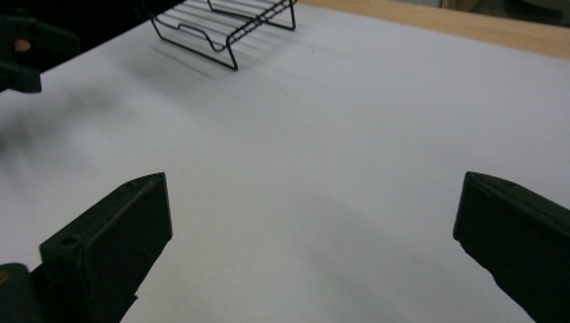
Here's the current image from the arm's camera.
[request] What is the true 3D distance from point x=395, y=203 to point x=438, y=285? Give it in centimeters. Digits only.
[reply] 5.7
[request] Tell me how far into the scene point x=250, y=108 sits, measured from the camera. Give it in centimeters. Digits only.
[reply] 30.3
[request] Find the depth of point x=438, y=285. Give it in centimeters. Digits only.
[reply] 16.4
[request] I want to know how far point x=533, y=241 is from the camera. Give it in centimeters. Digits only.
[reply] 6.6
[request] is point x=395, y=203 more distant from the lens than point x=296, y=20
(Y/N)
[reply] N
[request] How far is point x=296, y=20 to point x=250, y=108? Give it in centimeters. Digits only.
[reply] 19.1
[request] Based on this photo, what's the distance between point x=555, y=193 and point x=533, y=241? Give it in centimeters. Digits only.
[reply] 16.8
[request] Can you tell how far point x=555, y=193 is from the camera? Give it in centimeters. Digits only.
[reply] 18.6
